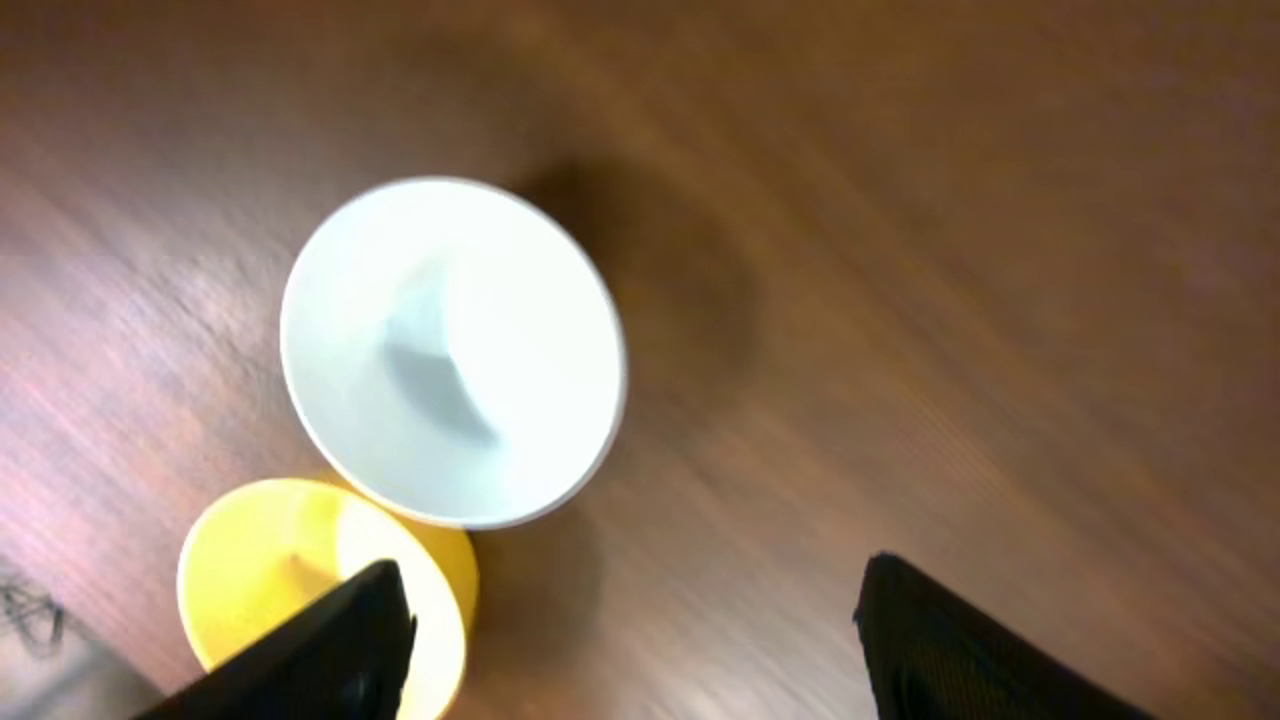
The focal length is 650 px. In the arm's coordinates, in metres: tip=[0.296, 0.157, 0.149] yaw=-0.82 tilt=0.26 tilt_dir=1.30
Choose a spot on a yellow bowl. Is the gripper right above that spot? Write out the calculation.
Yellow bowl: at (287, 537)
Spot straight below the gripper: (697, 355)
Error right in the picture ≈ -0.179 m
Error up in the picture ≈ -0.090 m
Picture right, in the arm's axes = (cos(yaw), sin(yaw)) = (cos(-0.82), sin(-0.82)) = (0.682, -0.731)
Picture up, in the arm's axes = (-sin(yaw), cos(yaw)) = (0.731, 0.682)
Move = error right × picture right + error up × picture up = -0.179 × (0.682, -0.731) + (-0.090) × (0.731, 0.682) = (-0.188, 0.069) m
New position = tip + move = (0.296, 0.157) + (-0.188, 0.069) = (0.108, 0.226) m
Distance to move = √((-0.188)² + 0.069²) = 0.200 m
Lined up (within 0.02 m)? 0.200 ≥ 0.02, so no
